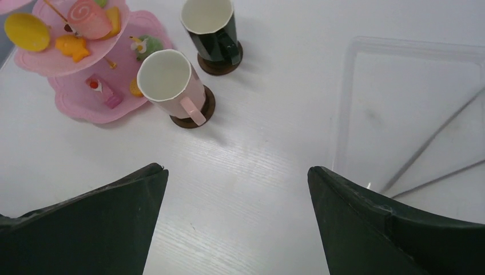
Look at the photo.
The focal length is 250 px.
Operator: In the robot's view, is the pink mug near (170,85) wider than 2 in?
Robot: Yes
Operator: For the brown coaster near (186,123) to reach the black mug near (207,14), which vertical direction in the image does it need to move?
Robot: Up
